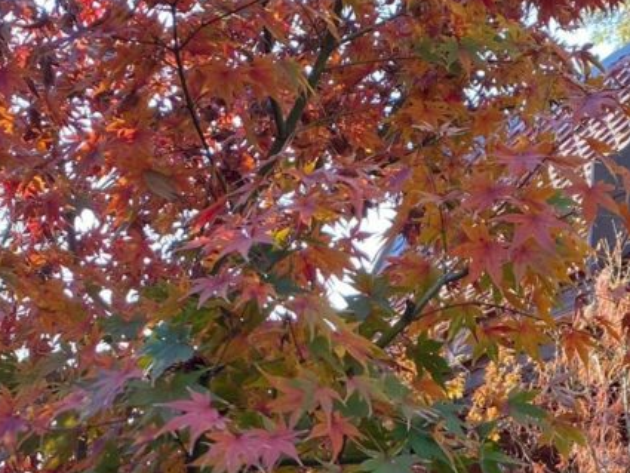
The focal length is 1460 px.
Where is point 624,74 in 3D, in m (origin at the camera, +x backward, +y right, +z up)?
(-8.76, 1.89, 0.99)

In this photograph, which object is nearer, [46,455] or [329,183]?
[329,183]

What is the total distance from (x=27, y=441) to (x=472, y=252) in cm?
99

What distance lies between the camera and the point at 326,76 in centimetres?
315

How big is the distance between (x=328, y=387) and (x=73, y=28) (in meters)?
1.23

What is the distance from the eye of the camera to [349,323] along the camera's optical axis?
2.41 m

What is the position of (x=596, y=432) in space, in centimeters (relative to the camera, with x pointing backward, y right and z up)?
(-588, 114, -80)

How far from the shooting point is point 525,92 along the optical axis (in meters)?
2.99

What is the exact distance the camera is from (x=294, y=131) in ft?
9.91

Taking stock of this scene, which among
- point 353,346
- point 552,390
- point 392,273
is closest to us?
point 353,346

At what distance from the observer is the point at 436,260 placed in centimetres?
272

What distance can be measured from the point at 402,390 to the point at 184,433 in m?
0.41

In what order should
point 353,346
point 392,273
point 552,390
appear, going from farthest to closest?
point 552,390
point 392,273
point 353,346

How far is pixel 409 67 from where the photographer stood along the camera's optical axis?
302cm

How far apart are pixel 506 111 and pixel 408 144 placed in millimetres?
219

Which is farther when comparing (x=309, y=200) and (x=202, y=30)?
(x=202, y=30)

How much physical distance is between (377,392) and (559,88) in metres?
1.02

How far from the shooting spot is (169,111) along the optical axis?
10.6 ft

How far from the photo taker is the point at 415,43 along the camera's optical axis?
2892mm

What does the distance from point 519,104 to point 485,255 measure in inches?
28.1

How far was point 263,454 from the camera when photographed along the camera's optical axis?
217cm

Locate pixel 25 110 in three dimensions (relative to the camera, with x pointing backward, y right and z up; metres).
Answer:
(-3.33, -0.64, 0.28)
